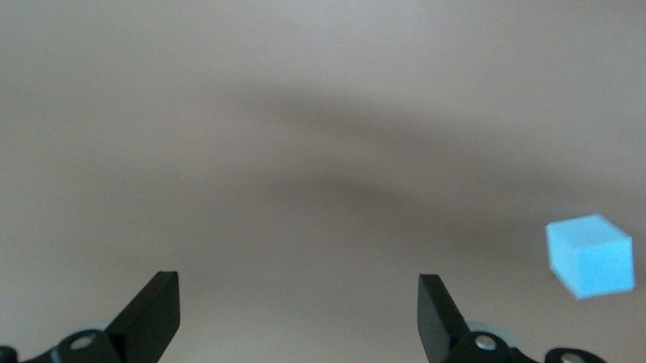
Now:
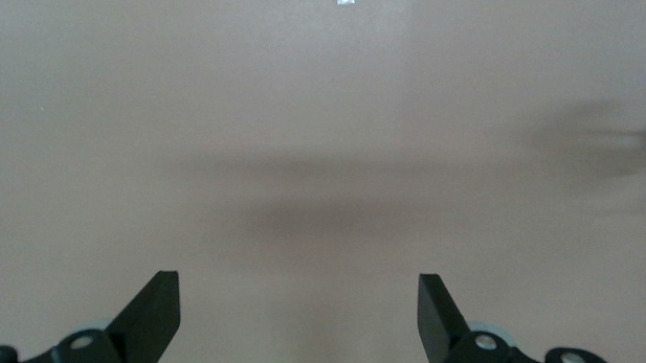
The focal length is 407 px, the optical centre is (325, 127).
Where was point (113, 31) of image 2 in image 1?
out of view
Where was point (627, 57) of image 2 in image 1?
[507, 133]
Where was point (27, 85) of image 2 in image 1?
out of view
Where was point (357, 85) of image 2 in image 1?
[166, 92]
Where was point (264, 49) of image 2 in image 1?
[58, 24]
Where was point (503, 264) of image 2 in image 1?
[312, 334]
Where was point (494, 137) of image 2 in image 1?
[325, 192]
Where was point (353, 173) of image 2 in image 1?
[150, 194]
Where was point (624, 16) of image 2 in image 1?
[513, 82]
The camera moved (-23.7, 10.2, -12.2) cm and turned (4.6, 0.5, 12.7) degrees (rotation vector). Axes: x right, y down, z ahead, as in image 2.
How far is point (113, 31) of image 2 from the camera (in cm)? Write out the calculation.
Same point in image 1: out of view, so can't triangulate
Depth ≈ 58.4 cm
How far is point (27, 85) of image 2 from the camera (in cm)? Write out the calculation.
Same point in image 1: out of view, so can't triangulate
Depth ≈ 59.6 cm
